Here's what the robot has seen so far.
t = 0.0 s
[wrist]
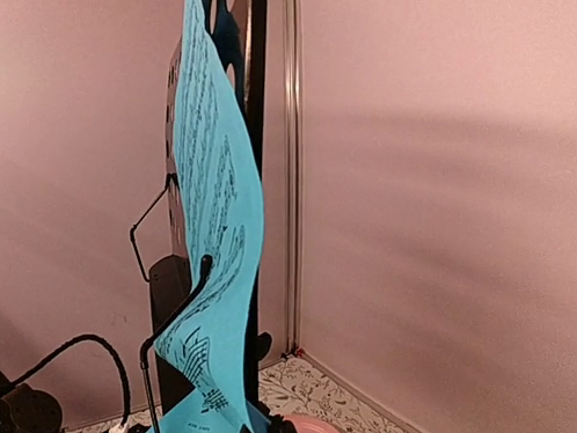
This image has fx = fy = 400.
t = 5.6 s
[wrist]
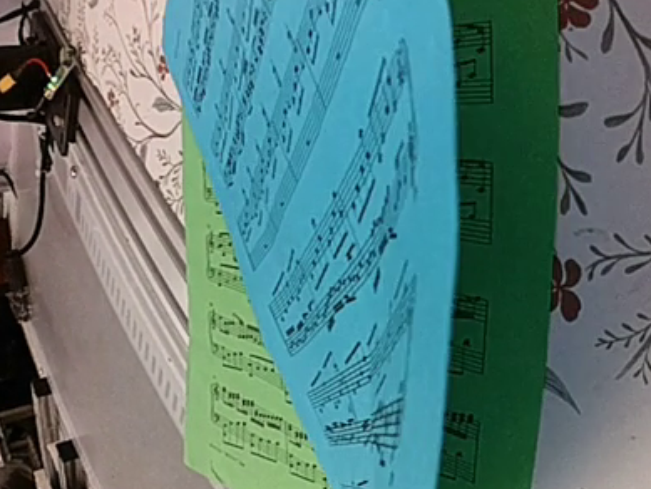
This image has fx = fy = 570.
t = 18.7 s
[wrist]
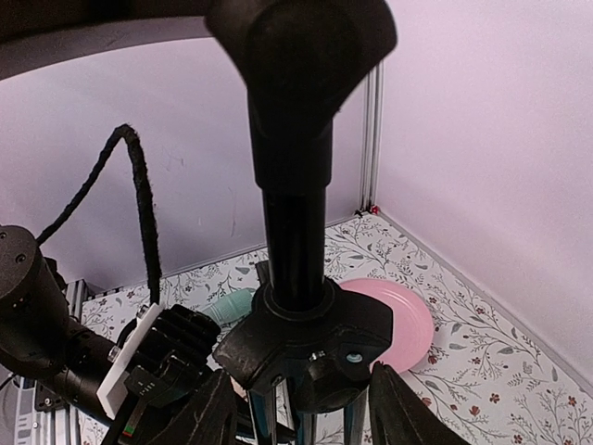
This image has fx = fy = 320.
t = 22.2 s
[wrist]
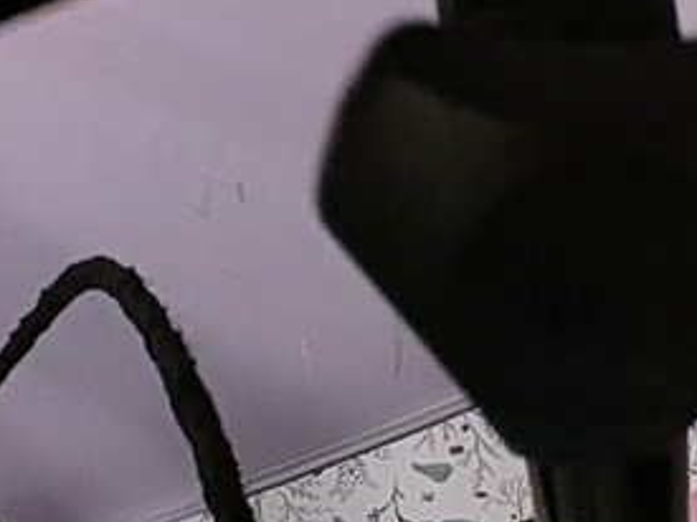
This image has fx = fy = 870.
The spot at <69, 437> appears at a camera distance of sixty-seven centimetres.
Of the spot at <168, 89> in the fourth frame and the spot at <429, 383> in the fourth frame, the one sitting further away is the spot at <429, 383> in the fourth frame.
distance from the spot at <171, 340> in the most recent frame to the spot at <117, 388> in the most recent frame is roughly fifty-four centimetres
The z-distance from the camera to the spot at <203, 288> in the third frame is fifty-seven centimetres.
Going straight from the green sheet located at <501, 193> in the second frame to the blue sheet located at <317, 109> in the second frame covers six centimetres.
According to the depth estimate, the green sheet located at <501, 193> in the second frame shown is fifteen centimetres from the camera.
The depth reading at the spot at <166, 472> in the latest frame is seventy centimetres.
